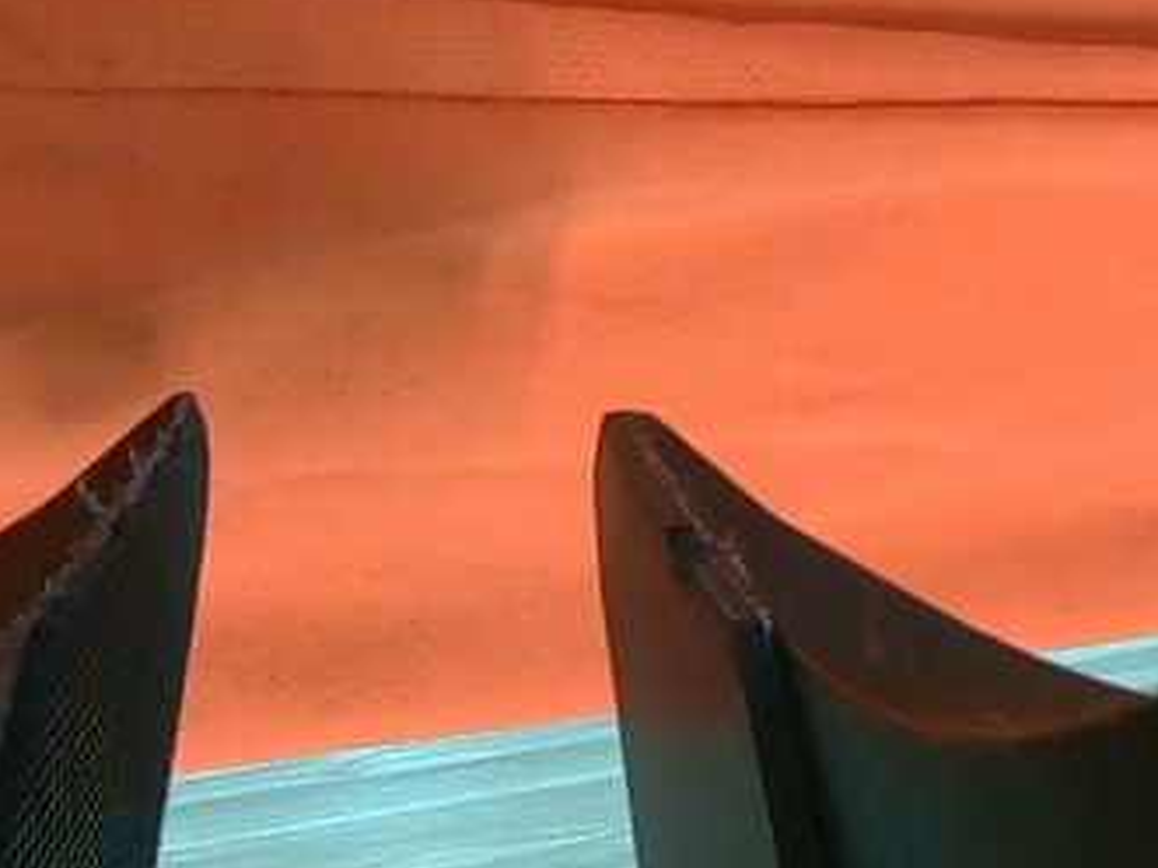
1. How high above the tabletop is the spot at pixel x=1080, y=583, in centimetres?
0.0 cm
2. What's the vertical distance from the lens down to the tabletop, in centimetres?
13.5 cm
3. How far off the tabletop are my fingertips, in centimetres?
2.4 cm
